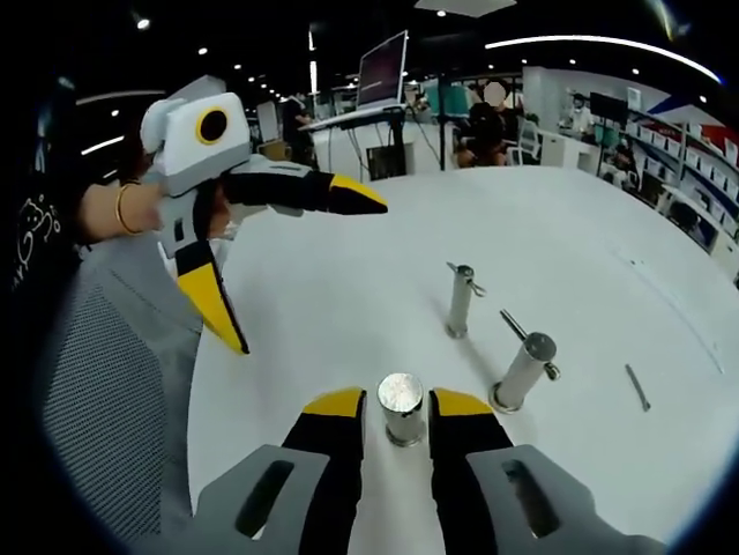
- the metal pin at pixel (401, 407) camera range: 3.5 in
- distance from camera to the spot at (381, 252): 11.8 in
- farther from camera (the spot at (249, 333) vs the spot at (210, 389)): the spot at (249, 333)
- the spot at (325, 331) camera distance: 8.4 in
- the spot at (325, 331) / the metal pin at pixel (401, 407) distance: 5.4 in
